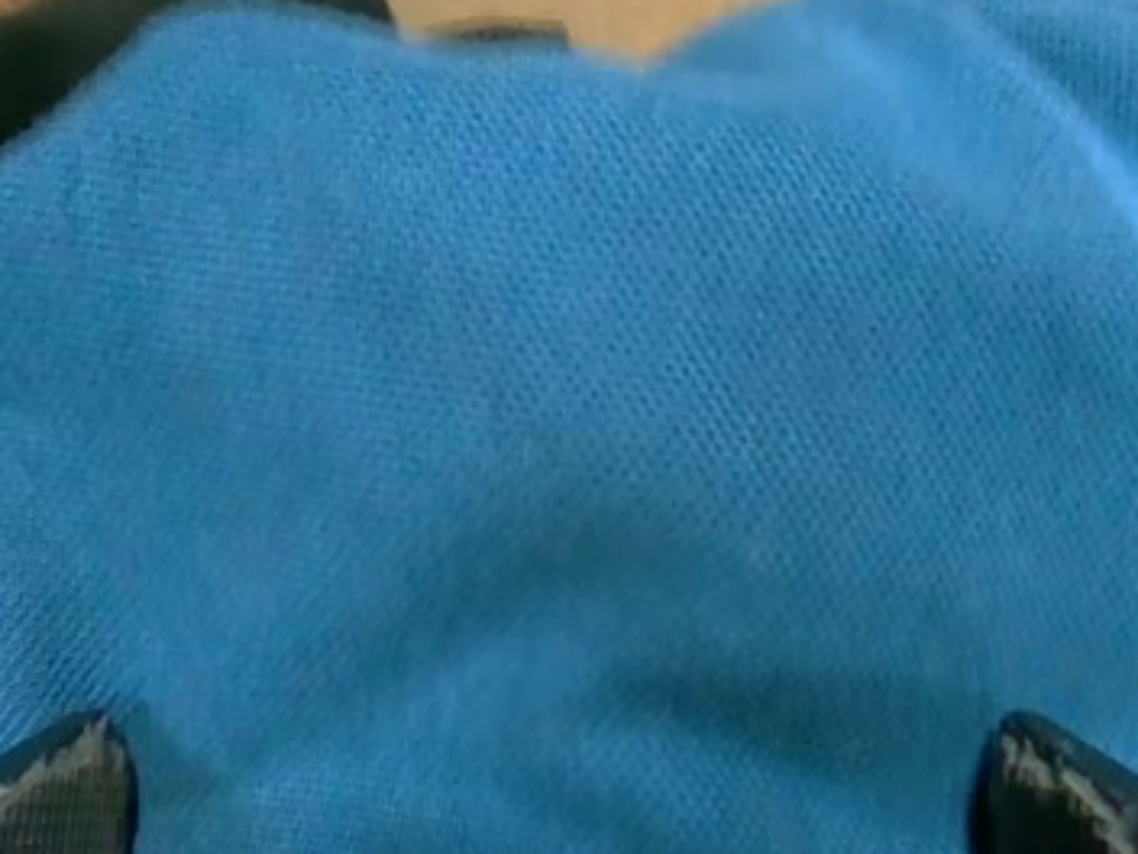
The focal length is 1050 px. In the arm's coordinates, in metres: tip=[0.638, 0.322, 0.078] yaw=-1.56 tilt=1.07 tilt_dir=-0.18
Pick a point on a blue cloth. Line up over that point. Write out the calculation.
Blue cloth: at (657, 457)
Going straight down, the gripper lands at: (555, 765)
Offset right in the image ≈ 0.001 m
Offset up in the image ≈ 0.020 m
Image right, in the arm's axes = (cos(yaw), sin(yaw)) = (cos(-1.56), sin(-1.56)) = (0.011, -1.000)
Image up, in the arm's axes = (-sin(yaw), cos(yaw)) = (1.000, 0.011)
Move = offset right × image right + offset up × image up = 0.001 × (0.011, -1.000) + 0.020 × (1.000, 0.011) = (0.020, -0.001) m
Target = tip + move = (0.638, 0.322) + (0.020, -0.001) = (0.658, 0.321) m
Length of the move = √(0.020² + (-0.001)²) = 0.02002 m
Lined up before moving (within 0.02 m)? 0.02002 ≥ 0.02, so no
